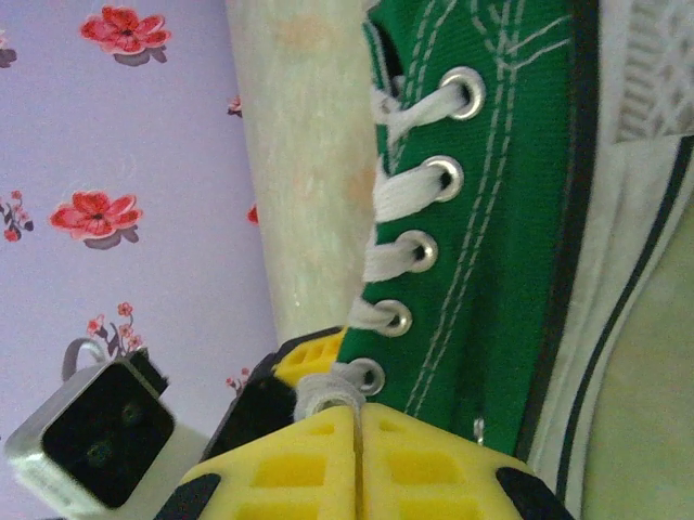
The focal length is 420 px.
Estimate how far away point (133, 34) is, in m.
0.62
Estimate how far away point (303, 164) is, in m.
0.33
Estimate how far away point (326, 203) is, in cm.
29.0
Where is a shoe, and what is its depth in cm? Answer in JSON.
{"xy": [536, 119], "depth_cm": 6.9}
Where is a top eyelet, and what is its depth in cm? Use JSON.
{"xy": [463, 76], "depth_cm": 7.4}
